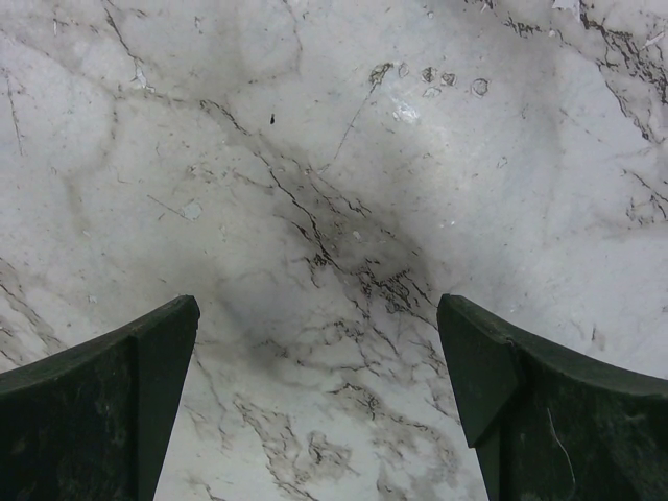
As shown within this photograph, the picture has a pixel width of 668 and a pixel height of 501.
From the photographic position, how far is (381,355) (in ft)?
0.595

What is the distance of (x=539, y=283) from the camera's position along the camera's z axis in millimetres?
171

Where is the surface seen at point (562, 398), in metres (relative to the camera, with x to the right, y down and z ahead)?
(0.040, 0.026, 0.071)

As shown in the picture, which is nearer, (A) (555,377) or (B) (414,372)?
(A) (555,377)

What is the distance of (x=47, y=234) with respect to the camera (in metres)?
0.158

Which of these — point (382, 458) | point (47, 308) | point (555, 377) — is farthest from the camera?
point (382, 458)

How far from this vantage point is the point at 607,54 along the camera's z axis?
14.1 centimetres

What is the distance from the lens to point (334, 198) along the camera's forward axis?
0.512 ft

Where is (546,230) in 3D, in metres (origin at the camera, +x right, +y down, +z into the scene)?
(0.084, -0.009, 0.163)

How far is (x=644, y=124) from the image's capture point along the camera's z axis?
0.149 metres

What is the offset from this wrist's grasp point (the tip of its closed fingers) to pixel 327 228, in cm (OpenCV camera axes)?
(0.3, -2.8, 1.1)

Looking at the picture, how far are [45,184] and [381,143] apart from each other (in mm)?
125

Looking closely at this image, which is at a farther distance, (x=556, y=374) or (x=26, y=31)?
(x=26, y=31)

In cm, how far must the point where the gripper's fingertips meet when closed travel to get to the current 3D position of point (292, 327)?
3.2

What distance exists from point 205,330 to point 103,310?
0.139ft

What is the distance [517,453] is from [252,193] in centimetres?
11.7

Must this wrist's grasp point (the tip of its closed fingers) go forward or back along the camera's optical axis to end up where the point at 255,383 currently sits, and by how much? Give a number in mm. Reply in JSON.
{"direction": "forward", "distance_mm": 36}

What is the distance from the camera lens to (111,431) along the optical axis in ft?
0.295

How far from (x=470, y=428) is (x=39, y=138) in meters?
0.174

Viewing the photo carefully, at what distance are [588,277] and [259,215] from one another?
13.8 cm

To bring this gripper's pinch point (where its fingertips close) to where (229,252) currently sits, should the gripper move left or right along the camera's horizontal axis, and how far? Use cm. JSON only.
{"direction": "left", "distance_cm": 3.5}

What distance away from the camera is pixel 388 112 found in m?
0.146

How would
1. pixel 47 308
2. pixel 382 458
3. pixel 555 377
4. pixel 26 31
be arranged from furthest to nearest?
1. pixel 382 458
2. pixel 47 308
3. pixel 26 31
4. pixel 555 377

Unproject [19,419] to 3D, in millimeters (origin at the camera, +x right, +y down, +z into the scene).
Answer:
(-50, 26, 64)

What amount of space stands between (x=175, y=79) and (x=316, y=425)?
0.158 metres

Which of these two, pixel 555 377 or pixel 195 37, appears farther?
pixel 195 37

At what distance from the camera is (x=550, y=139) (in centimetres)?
15.1
